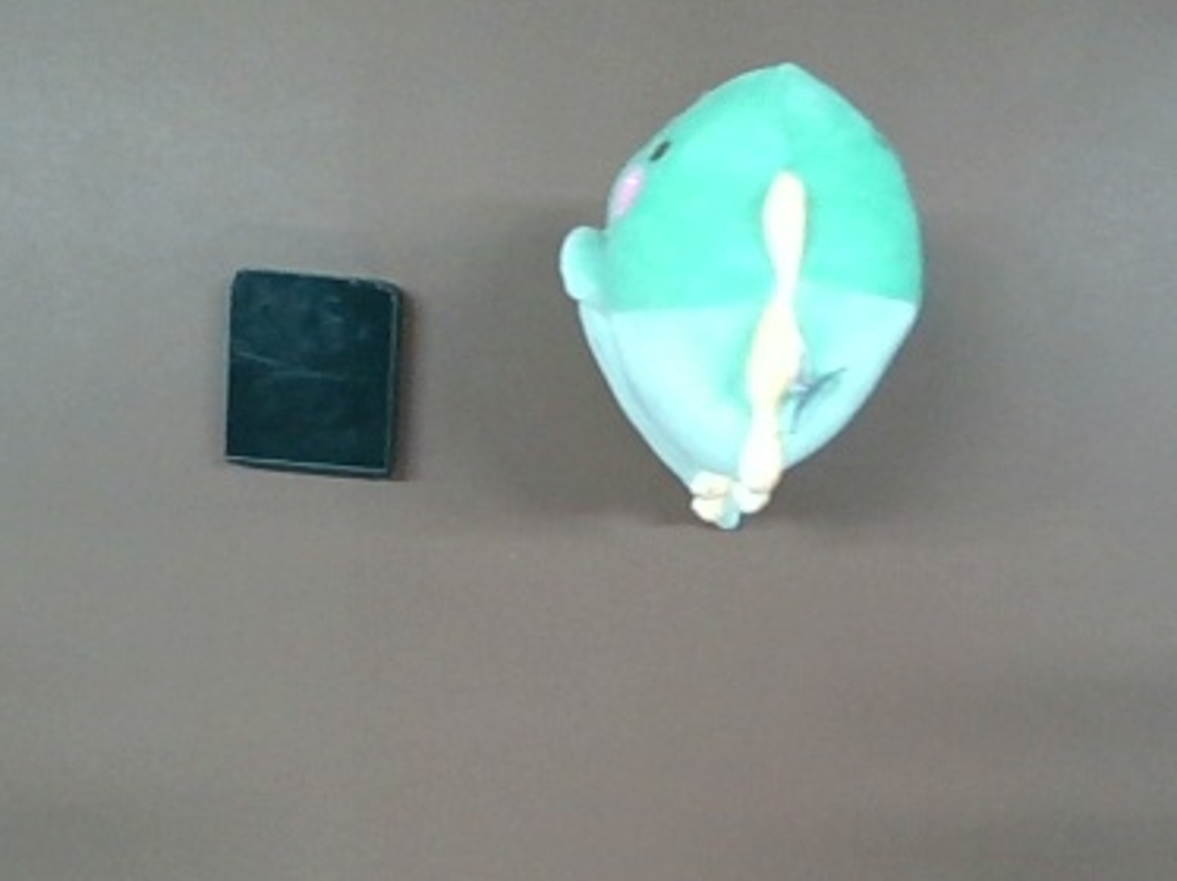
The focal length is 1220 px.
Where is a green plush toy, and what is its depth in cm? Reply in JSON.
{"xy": [747, 287], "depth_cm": 36.1}
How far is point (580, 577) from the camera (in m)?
0.558
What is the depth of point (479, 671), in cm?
56.5
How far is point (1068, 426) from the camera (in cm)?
55.0
